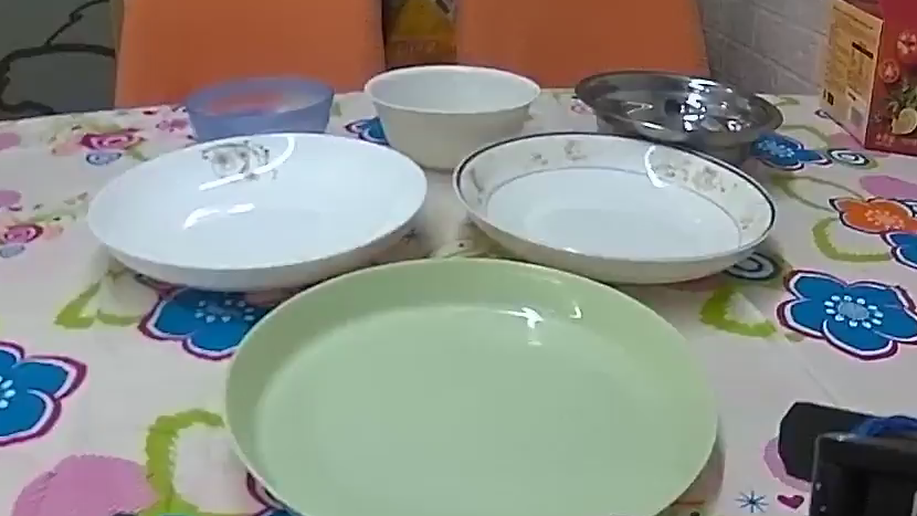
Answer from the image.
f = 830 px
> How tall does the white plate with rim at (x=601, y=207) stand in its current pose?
1 inch
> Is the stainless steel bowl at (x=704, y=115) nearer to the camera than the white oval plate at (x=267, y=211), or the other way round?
The white oval plate
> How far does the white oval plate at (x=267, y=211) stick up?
1 inch
